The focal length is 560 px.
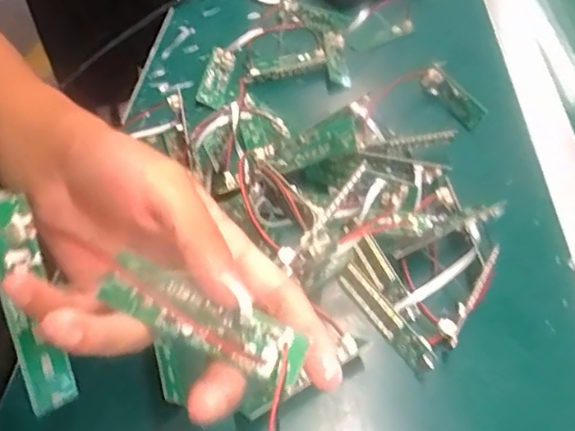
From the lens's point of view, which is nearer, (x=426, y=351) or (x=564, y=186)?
(x=426, y=351)

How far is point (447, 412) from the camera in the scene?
0.313 meters

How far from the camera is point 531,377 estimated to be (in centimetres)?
32.2

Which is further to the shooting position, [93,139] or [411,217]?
[411,217]

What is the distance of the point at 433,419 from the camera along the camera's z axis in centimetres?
31.2

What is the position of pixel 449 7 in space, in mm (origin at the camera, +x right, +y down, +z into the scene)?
(174, -222, 598)

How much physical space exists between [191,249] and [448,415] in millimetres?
190

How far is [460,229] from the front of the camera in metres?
0.363

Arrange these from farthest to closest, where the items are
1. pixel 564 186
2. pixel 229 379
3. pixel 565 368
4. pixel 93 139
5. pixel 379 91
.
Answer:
pixel 379 91 > pixel 564 186 > pixel 565 368 > pixel 93 139 > pixel 229 379

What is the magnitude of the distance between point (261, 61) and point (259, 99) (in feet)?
0.199

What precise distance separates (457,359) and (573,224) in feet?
0.584

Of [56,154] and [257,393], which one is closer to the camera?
[56,154]

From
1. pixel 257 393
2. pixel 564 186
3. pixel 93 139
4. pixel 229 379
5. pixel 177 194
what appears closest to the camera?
pixel 229 379

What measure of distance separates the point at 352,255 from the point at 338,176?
0.190ft

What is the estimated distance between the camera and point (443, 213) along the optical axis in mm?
386

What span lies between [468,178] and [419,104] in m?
0.097

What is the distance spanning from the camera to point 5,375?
0.284m

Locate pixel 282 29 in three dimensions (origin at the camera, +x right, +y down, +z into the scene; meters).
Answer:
(-0.004, -0.179, 0.539)

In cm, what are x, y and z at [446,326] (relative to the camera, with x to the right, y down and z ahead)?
(9.4, 6.6, 32.8)

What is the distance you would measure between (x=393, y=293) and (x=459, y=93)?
0.672ft

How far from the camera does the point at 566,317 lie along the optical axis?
1.142ft

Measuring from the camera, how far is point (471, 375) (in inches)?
12.68

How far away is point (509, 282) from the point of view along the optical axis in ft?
1.209
